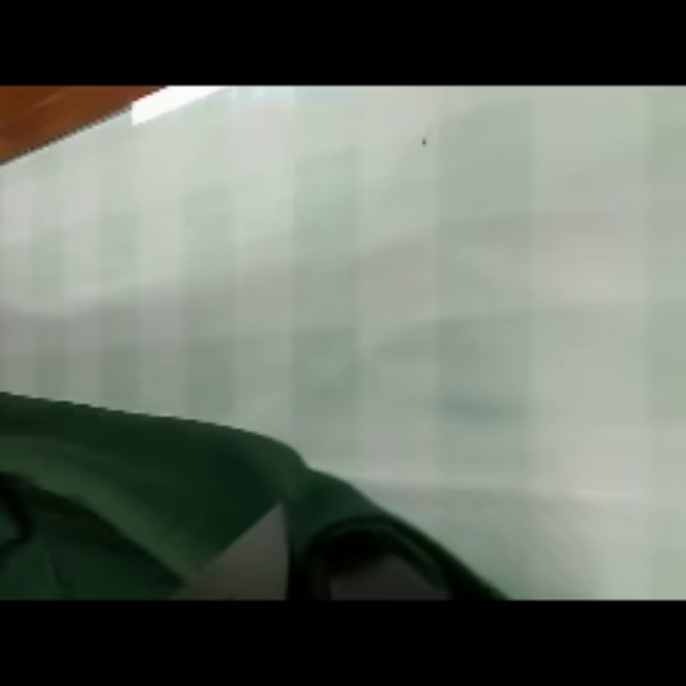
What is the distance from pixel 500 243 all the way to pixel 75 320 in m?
0.297

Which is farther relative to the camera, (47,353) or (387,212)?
(47,353)

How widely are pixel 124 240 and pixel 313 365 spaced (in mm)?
172

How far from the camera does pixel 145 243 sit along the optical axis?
423mm

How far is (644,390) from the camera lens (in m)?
0.248

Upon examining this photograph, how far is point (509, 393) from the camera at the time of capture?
0.908 feet

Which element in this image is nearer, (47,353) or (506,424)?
(506,424)

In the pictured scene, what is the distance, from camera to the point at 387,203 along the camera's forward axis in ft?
1.032

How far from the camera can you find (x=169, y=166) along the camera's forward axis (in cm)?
40.7

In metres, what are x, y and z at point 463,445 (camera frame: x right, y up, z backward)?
(0.068, -0.026, -0.287)

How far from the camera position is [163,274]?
413mm

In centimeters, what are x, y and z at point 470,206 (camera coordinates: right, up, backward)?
(7.1, 7.2, -28.9)

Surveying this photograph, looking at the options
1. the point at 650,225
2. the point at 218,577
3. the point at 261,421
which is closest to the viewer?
the point at 218,577

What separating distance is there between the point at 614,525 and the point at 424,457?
78mm

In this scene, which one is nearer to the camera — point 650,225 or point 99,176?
point 650,225

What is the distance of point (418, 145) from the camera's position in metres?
0.304

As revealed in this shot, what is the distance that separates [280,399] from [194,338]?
2.89 inches

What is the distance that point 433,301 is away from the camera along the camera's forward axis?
0.984 ft

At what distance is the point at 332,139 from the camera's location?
0.333 metres

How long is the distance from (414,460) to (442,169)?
0.124 meters

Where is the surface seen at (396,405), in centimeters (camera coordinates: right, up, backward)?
(4.3, -1.1, -30.8)

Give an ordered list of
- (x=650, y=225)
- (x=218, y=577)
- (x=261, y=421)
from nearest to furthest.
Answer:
(x=218, y=577), (x=650, y=225), (x=261, y=421)

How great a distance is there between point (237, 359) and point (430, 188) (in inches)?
5.26
